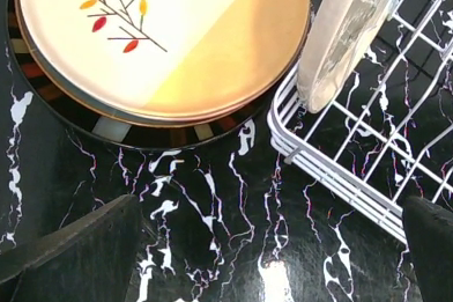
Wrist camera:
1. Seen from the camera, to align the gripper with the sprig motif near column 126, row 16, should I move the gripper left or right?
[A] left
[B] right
A
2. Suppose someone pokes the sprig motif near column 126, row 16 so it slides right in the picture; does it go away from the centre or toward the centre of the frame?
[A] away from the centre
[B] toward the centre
B
